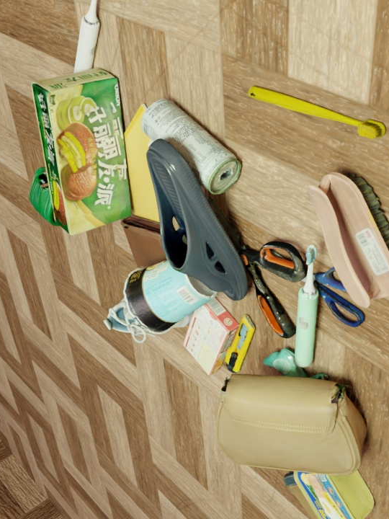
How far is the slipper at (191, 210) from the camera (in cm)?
89.6
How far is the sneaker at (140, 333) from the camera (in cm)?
118.0
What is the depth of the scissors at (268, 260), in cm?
90.9
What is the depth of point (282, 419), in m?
0.859
